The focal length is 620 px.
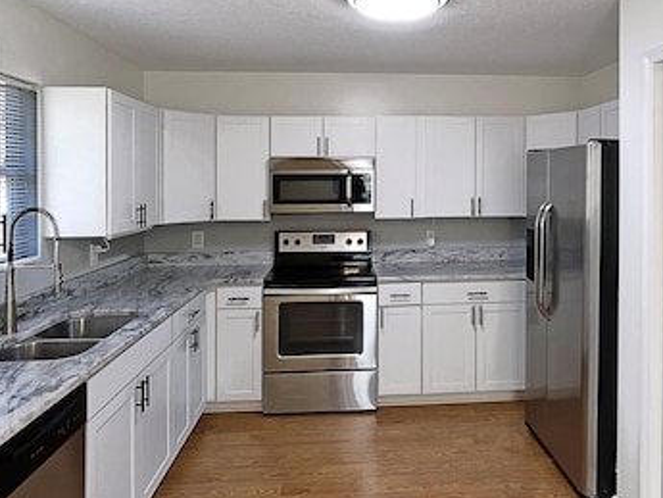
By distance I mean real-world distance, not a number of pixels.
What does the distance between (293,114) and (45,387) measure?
3.32 metres

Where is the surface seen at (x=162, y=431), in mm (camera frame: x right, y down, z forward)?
(-838, 920, 3191)

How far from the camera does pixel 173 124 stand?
4.43m

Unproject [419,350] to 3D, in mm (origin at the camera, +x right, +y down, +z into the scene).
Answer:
(635, 721, 4332)

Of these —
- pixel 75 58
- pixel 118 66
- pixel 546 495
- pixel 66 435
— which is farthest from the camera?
pixel 118 66

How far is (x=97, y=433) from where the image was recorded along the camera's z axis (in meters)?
2.33

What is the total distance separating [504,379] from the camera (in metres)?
4.33

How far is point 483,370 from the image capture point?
4.32 metres

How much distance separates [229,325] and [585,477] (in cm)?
244

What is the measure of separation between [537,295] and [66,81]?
2886 millimetres

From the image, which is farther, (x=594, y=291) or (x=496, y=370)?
(x=496, y=370)

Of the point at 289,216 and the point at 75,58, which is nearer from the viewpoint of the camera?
the point at 75,58

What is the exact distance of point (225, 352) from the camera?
4298 millimetres

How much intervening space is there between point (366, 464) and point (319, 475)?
280 mm

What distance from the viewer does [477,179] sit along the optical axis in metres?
4.60

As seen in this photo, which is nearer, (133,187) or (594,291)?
(594,291)

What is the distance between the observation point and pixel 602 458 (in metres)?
2.88

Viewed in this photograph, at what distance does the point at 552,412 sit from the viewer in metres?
3.35

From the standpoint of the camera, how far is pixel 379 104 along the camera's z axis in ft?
16.0

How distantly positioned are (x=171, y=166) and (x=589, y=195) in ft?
9.31

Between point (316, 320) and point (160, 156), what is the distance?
1.55 m

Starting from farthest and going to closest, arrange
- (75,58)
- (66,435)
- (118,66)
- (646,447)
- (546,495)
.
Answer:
1. (118,66)
2. (75,58)
3. (546,495)
4. (646,447)
5. (66,435)

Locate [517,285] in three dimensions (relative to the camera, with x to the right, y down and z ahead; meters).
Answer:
(1.32, 0.26, 4.27)
